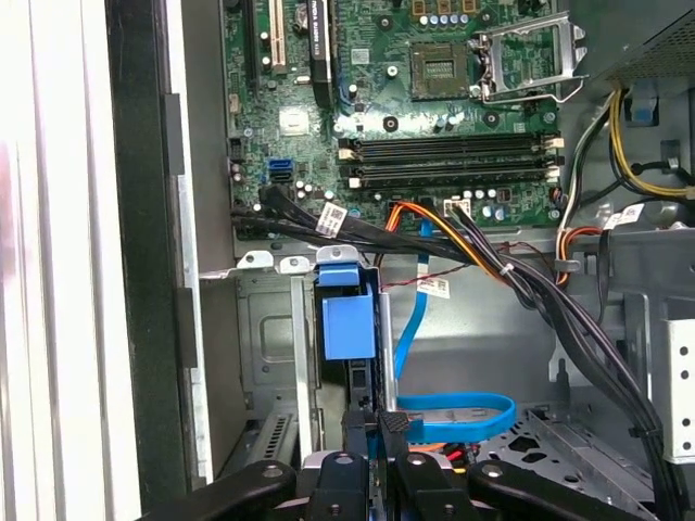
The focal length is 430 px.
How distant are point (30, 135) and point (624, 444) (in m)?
0.48

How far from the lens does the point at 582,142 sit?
0.32 meters

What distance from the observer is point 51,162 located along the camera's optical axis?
341 mm

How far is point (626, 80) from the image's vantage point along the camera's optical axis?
0.959 ft

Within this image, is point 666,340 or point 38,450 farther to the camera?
point 38,450

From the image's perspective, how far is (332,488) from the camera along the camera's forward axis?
0.10 m

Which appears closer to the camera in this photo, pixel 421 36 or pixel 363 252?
pixel 363 252

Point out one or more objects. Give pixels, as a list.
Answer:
- blue data cable (462, 432)

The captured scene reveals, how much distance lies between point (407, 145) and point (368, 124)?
3.4 centimetres

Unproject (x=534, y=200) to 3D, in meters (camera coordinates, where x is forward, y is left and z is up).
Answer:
(0.322, -0.142, 0.050)

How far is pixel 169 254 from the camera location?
0.17 meters

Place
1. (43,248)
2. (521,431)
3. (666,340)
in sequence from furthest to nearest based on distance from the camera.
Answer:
(43,248) > (521,431) > (666,340)

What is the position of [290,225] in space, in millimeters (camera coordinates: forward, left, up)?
(267, 34, 26)

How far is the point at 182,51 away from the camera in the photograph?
16.9cm

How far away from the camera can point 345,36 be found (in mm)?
319

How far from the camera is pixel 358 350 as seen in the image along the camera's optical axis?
18.2 cm

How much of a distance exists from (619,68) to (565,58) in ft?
0.13

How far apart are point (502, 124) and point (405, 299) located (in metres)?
0.15
